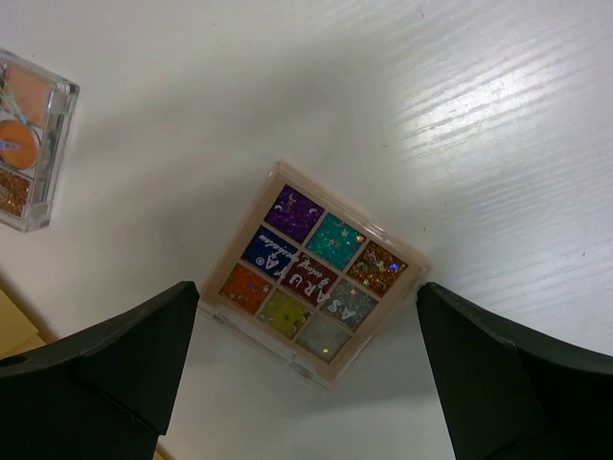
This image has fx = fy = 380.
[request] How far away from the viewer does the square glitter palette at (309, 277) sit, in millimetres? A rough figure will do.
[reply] 154mm
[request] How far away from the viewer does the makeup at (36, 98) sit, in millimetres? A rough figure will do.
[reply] 147mm
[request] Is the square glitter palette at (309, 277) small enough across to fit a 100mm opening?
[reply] Yes
